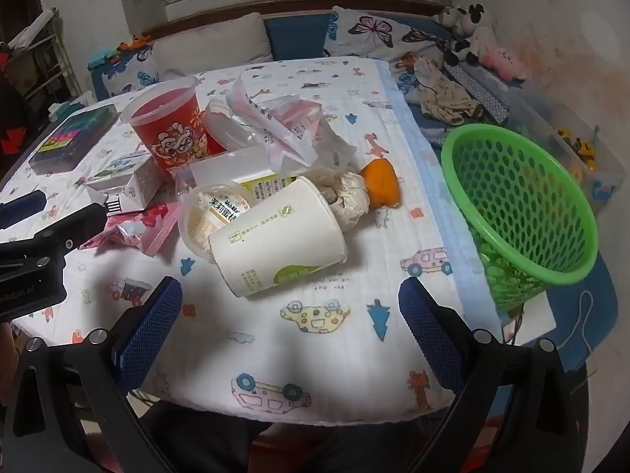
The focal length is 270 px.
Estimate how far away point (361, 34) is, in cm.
102.2
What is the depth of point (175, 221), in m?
0.251
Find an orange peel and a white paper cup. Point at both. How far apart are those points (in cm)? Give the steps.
Orange peel: at (380, 183), depth ≈ 24.1 cm
White paper cup: at (280, 241), depth ≈ 17.2 cm
Difference across the image ≈ 10.1 cm
Depth difference = 24.1 − 17.2 = 6.9 cm
Total distance = √(difference across the image² + depth difference²) = √(10.1² + 6.9²) = 12.2 cm
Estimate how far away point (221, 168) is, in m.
0.284
